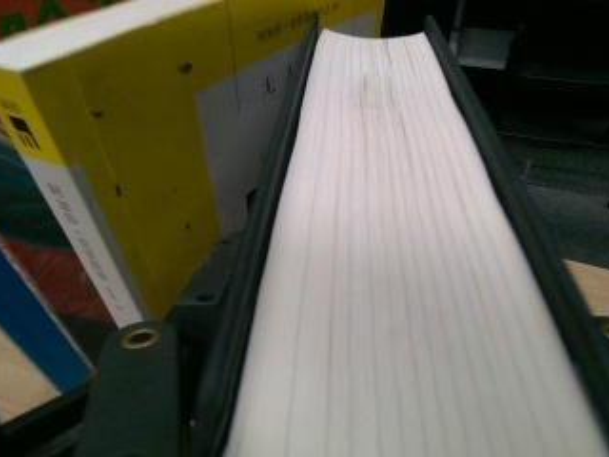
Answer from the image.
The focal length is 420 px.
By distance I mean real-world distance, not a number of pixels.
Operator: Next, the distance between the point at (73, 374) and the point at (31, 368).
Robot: roughly 1.3 in
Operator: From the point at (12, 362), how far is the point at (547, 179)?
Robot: roughly 65.1 in
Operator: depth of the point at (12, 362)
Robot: roughly 11.4 in
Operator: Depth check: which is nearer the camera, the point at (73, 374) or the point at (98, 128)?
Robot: the point at (98, 128)
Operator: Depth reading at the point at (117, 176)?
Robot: roughly 4.4 in
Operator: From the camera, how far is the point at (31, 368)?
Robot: roughly 11.3 in
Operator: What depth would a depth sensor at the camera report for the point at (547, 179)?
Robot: roughly 58.8 in
